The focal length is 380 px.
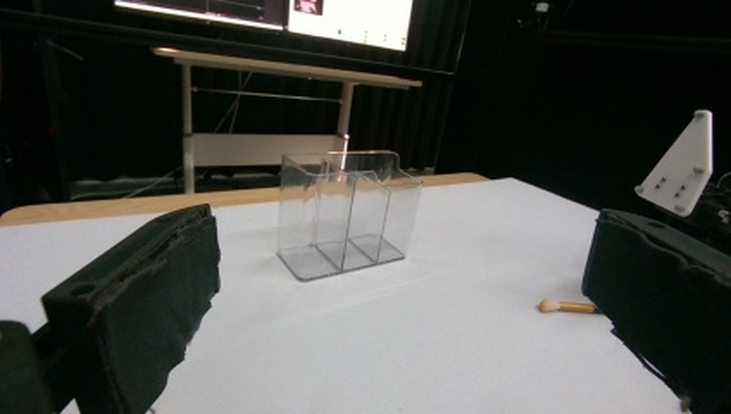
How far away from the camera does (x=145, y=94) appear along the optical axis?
186.7 centimetres

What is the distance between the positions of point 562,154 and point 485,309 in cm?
123.1

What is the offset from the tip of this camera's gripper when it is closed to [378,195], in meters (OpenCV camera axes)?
(0.002, -0.013, 0.232)

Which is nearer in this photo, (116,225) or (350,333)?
(350,333)

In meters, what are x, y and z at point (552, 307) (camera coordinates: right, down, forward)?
(0.174, 0.094, 0.347)

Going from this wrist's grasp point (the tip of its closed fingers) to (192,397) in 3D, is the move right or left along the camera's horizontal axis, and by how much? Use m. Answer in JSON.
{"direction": "left", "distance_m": 0.109}

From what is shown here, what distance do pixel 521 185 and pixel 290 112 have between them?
1668 millimetres

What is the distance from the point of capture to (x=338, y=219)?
329 millimetres

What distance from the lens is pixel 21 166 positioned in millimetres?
1262

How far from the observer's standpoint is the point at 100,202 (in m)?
0.458

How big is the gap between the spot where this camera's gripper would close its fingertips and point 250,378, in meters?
0.177

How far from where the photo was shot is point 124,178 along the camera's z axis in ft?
6.483

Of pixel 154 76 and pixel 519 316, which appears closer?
pixel 519 316

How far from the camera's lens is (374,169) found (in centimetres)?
39.3

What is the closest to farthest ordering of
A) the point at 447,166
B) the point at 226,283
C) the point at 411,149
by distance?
the point at 226,283 < the point at 447,166 < the point at 411,149

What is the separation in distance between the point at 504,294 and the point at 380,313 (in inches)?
5.32

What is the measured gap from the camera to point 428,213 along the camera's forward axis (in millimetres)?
531

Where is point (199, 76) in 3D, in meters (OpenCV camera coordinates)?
(-0.816, -0.641, 1.826)

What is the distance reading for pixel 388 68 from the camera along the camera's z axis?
51.88 inches

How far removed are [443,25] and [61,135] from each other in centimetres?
208.5

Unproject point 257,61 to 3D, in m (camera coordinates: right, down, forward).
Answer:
(-0.336, -0.457, 1.164)

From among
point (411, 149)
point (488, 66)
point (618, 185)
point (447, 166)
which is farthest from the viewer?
point (411, 149)

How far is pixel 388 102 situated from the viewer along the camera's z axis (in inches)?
100.00

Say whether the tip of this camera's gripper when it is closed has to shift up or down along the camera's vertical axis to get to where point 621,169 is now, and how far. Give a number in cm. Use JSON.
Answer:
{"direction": "up", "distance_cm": 12.4}

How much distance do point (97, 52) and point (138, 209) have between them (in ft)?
5.610

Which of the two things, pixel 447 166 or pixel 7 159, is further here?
pixel 447 166

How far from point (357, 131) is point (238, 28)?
1.068 meters
